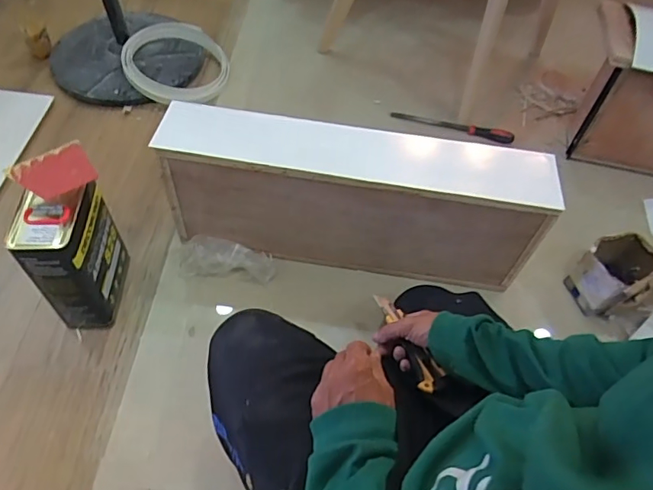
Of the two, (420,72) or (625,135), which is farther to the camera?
(420,72)

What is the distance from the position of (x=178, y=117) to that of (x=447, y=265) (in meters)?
0.532

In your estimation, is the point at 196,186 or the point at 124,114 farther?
the point at 124,114

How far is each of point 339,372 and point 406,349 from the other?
142 millimetres

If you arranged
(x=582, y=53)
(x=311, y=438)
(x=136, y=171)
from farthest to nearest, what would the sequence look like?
1. (x=582, y=53)
2. (x=136, y=171)
3. (x=311, y=438)

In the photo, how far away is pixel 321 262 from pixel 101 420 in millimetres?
463

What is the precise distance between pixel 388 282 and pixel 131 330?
47.4 cm

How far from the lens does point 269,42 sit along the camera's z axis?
4.509 ft

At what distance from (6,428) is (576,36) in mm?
1556

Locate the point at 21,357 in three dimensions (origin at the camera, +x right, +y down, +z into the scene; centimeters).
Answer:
(-51.0, 18.8, 83.8)

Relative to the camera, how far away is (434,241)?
0.876 metres

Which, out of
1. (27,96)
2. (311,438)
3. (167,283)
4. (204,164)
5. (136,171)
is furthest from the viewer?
(27,96)

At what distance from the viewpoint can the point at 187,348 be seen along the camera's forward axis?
33.20 inches

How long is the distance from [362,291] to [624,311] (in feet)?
1.564

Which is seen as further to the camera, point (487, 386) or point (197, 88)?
point (197, 88)

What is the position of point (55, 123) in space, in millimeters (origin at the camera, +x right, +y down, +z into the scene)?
(-652, -292, 1205)

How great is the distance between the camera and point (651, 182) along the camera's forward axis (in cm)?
109.6

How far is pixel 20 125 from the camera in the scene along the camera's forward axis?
1.158 metres

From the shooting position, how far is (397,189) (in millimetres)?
787

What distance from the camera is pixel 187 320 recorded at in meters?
0.859

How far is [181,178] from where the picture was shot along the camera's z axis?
2.703ft

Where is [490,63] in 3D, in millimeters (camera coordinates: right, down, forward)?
(445, -492, 1362)

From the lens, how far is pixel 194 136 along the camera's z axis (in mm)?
788
